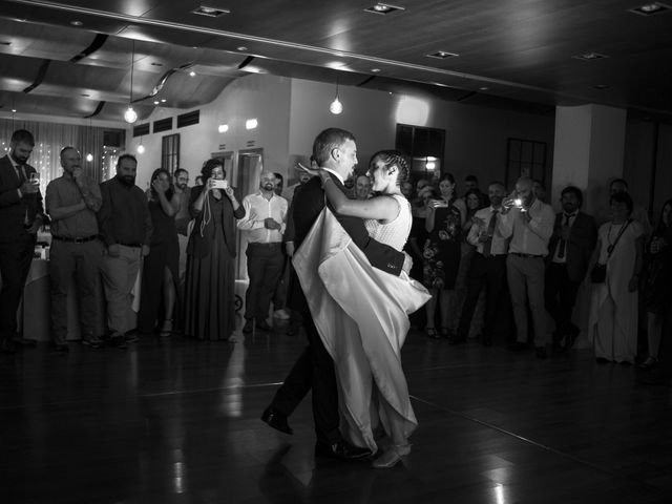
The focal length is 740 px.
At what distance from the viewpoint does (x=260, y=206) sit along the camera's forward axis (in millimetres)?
7473

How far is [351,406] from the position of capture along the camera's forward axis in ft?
11.3

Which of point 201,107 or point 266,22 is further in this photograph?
point 201,107

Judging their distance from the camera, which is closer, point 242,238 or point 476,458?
point 476,458

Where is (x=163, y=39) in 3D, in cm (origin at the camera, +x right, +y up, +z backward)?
(-148, 182, -634)

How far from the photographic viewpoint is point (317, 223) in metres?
3.44

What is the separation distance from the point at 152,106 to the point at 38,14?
9920 millimetres

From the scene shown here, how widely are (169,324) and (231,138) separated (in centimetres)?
688

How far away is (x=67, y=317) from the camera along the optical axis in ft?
20.6

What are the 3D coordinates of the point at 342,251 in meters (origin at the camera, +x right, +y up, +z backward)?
(0.03, 0.00, -3.42)

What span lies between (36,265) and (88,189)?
0.91 m

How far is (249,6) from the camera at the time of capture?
17.2ft

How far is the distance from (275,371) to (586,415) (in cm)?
219

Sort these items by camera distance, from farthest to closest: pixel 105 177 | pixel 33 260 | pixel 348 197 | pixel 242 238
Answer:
pixel 105 177 > pixel 242 238 > pixel 33 260 > pixel 348 197

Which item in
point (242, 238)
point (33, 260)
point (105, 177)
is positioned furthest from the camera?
point (105, 177)

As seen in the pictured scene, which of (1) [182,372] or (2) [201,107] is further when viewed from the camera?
(2) [201,107]

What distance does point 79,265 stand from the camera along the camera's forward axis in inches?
236

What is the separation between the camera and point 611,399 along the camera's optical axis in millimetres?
5168

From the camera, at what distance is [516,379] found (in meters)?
5.67

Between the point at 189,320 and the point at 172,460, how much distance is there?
3348 millimetres

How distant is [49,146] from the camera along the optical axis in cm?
1920

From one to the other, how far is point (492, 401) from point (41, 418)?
9.11ft

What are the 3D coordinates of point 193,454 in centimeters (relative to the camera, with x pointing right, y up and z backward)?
(-68, -97, -354)
